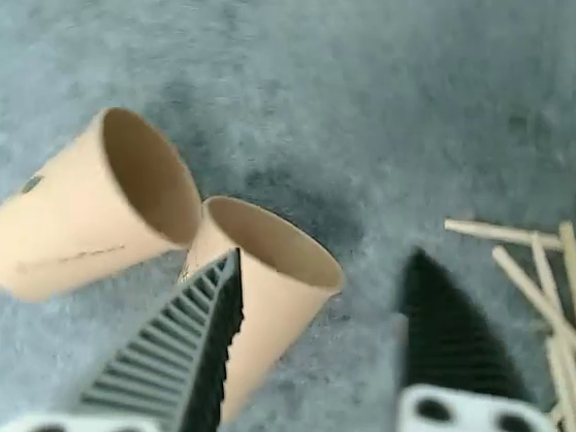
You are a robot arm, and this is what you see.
Prompt: Is the separation between pixel (295, 21) and the camera under 20 centimetres? (Y/N)
Response: N

Prompt: Taking pixel (524, 425) as the reference, how far behind it is pixel (229, 91) in depth?
Response: approx. 19.6 centimetres

Prompt: distance from pixel (295, 21) to pixel (395, 2)?
Response: approx. 5.7 centimetres

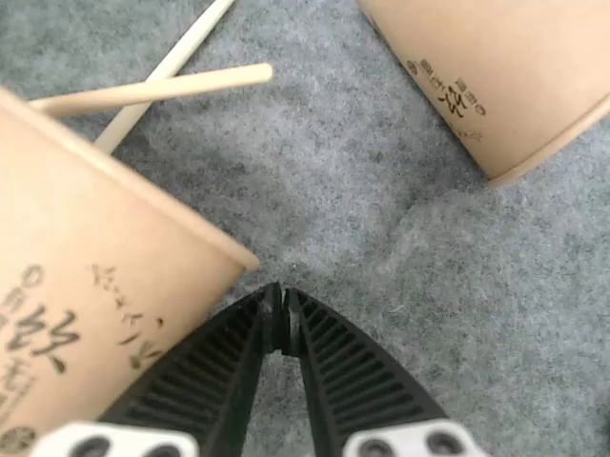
Prompt: Is the separation between pixel (28, 208) and the camera under 20 centimetres? (Y/N)
Response: Y

Prompt: distance from pixel (78, 151) to pixel (440, 98)?
Response: approx. 11.0 centimetres

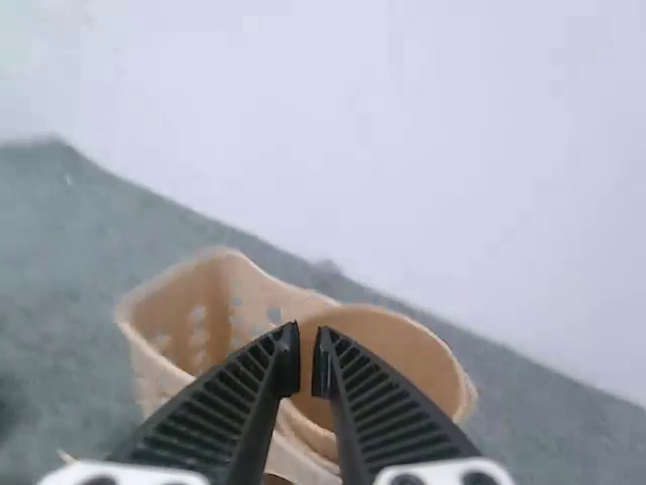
Prompt: Is the separation between pixel (564, 398) and the camera under 20 centimetres? (Y/N)
Response: N

Prompt: distance from pixel (619, 116) to pixel (596, 250)?
Response: approx. 11.7 centimetres

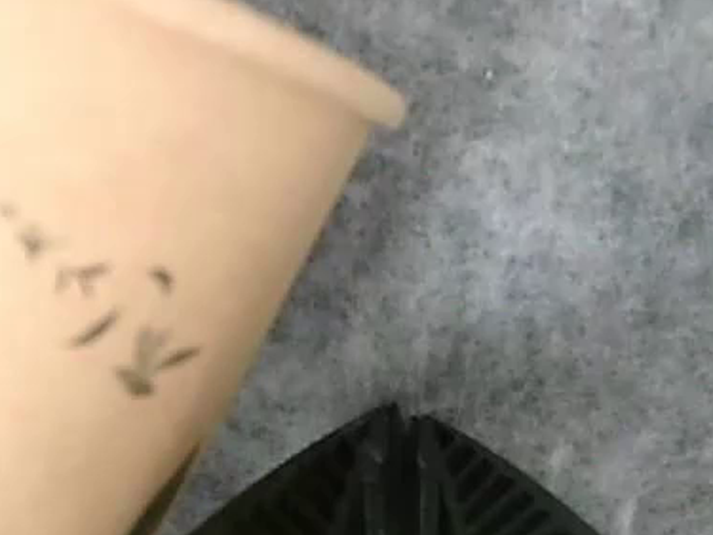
Prompt: Is the separation between pixel (569, 96) and the camera under 16 centimetres? (Y/N)
Response: Y

Prompt: distance from pixel (400, 23) to pixel (485, 252)?
Response: approx. 3.3 centimetres

